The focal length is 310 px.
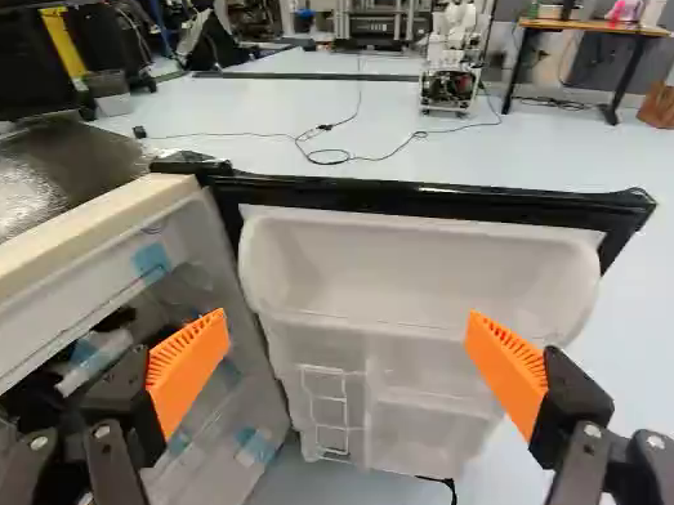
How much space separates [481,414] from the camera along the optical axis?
486 millimetres

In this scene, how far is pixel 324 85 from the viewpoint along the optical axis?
12.006ft

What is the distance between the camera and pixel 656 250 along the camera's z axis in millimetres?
1377

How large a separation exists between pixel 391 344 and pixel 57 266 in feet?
1.188

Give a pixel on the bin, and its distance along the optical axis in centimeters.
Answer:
(414, 268), 36.3 centimeters

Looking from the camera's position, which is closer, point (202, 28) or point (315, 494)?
point (315, 494)

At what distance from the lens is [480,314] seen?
16.9 cm

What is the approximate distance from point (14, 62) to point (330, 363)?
157.10 inches

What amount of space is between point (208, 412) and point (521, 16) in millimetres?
3644

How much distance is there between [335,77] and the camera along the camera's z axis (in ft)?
12.866

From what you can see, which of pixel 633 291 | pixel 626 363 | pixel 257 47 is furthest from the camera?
pixel 257 47

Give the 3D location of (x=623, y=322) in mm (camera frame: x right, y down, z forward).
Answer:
(1079, 266, 1104)

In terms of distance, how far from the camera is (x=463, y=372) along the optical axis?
1.400 feet

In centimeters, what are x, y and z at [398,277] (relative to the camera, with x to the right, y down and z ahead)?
(7.7, 3.1, 37.7)

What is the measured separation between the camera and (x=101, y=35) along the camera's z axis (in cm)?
306.7

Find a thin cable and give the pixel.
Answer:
[327,160]

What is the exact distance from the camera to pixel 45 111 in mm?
2954

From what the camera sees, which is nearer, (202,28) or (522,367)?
(522,367)

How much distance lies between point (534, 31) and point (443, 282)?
11.366ft
